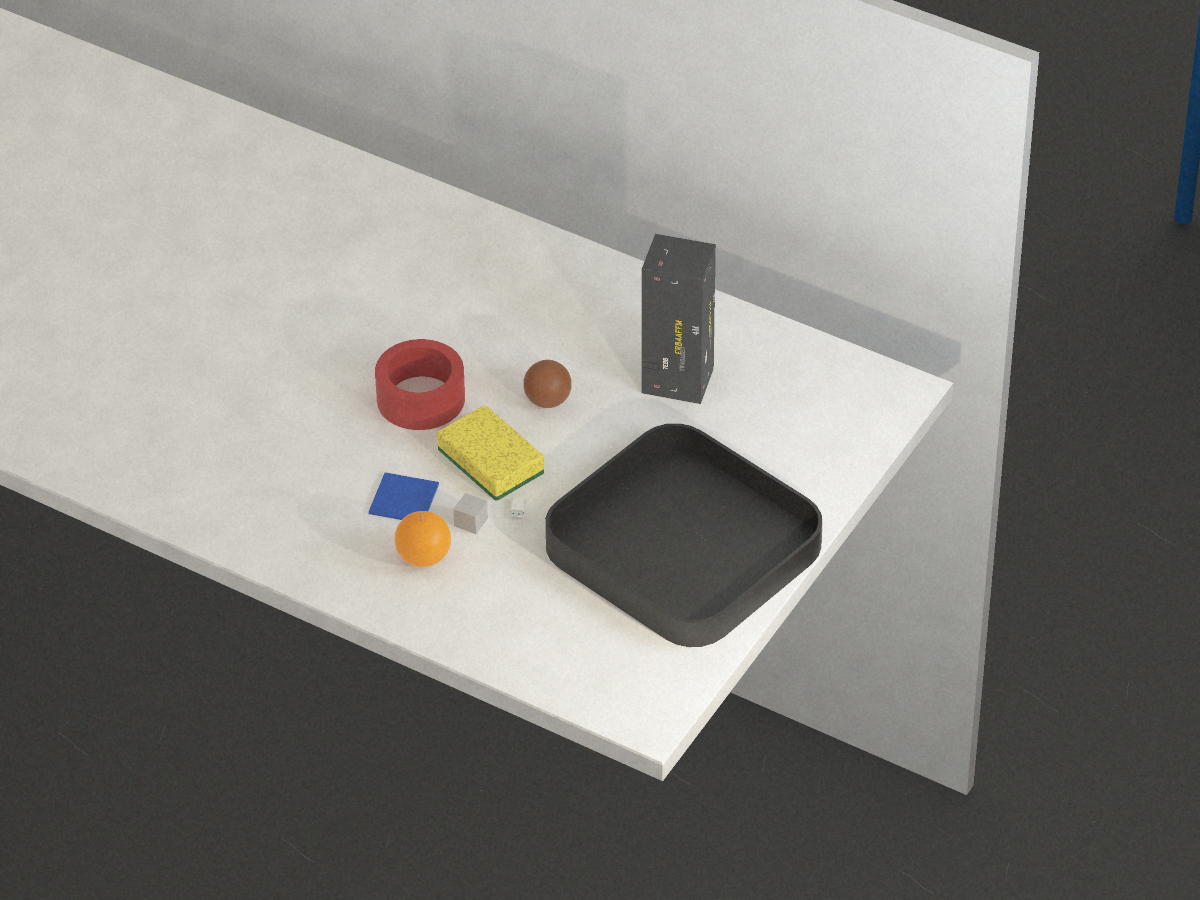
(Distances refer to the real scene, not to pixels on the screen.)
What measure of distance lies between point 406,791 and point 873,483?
1.091m

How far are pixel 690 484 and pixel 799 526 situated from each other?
0.460 ft

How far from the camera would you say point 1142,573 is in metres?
5.701

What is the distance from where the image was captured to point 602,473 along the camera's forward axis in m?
4.571

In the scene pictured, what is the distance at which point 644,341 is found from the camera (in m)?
4.649

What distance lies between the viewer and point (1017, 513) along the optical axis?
578.6cm

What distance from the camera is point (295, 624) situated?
222.21 inches

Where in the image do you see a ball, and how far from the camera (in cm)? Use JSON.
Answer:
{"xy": [547, 383], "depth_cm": 465.4}

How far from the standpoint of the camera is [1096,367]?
5999mm

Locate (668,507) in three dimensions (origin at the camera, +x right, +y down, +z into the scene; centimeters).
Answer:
(7.8, 6.6, 457.5)

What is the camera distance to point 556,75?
16.199 ft

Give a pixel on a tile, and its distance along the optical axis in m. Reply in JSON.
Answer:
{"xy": [402, 496], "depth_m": 4.589}

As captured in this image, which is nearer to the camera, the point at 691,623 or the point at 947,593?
the point at 691,623

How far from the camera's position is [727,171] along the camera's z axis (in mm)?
4884

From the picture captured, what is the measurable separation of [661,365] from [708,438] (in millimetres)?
122

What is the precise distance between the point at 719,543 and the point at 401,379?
0.457 meters

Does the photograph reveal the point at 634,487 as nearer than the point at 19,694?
Yes

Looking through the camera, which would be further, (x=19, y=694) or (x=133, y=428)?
(x=19, y=694)

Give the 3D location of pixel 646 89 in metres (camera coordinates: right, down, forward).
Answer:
(0.057, -0.438, 4.868)
